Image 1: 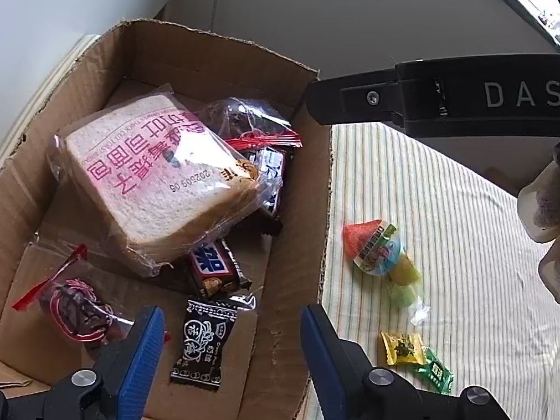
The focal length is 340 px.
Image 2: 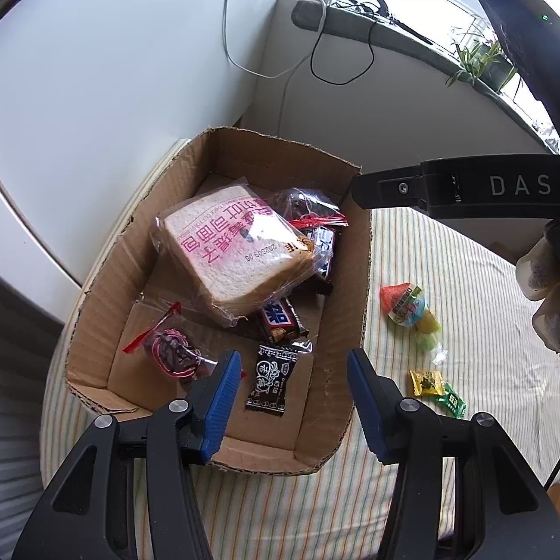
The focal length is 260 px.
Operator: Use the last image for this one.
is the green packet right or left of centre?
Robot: Right.
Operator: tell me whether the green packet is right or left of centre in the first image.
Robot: Right.
